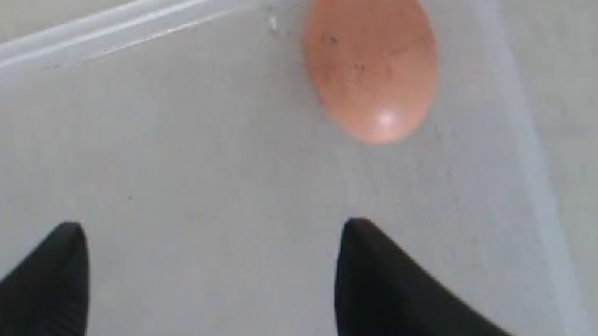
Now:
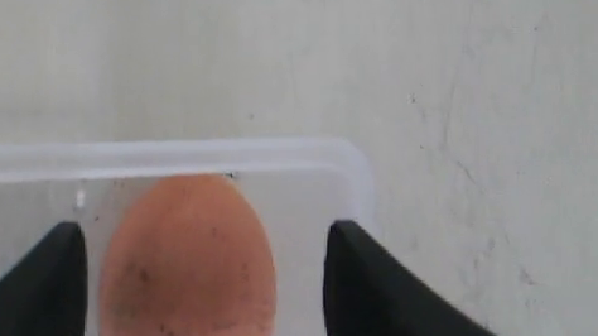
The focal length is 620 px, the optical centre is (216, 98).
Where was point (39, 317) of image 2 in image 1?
on the gripper
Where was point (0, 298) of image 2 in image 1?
on the gripper
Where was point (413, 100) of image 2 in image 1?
out of view
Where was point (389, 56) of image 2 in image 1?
out of view
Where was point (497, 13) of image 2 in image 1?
out of view
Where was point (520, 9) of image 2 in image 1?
out of view
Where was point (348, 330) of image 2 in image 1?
on the gripper
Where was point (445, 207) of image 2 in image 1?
out of view
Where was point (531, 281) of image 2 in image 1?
out of view
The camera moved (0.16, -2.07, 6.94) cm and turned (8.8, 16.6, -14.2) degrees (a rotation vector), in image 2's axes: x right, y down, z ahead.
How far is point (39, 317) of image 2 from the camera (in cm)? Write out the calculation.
In image 1: it moves with the camera, so can't triangulate
Estimated depth ≈ 8.5 cm
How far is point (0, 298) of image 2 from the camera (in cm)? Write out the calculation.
In image 1: it moves with the camera, so can't triangulate
Estimated depth ≈ 8.7 cm
